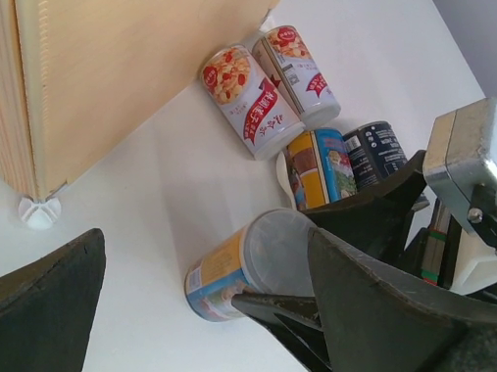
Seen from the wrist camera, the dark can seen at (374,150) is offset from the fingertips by 0.190 metres to the right.
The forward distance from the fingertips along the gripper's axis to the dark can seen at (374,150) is 0.231 metres.
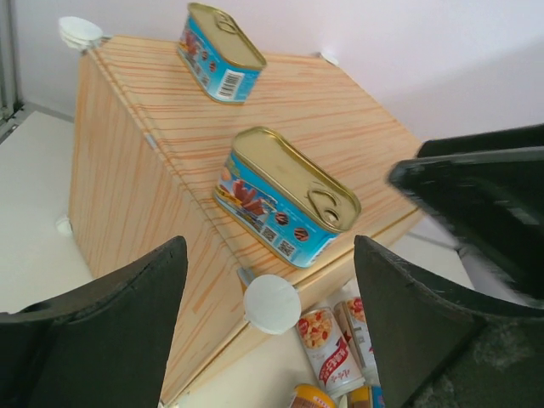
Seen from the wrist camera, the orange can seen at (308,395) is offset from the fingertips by 0.048 metres to the right.
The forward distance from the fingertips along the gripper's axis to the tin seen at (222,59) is 0.221 metres.
